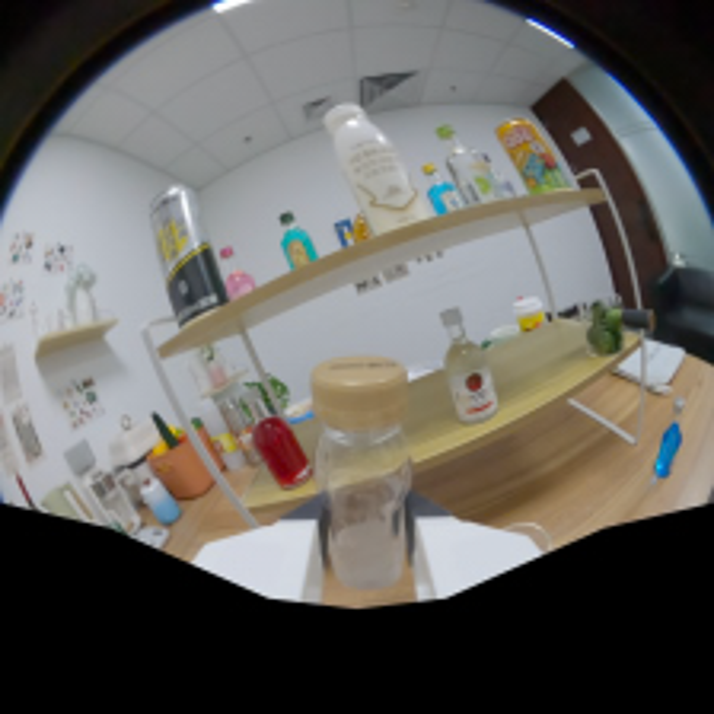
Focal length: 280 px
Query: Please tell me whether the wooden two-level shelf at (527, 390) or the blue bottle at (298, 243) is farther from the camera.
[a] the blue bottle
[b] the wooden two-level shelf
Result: [a]
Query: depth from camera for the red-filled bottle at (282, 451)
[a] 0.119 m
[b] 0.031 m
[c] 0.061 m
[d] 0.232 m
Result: [d]
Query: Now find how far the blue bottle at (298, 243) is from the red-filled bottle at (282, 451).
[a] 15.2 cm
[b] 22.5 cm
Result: [b]
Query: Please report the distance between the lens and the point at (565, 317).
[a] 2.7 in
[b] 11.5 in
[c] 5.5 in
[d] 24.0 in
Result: [d]
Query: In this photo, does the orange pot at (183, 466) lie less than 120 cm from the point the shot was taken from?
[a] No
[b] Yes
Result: [b]
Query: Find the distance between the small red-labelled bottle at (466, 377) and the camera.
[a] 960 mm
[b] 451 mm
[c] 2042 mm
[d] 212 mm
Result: [d]
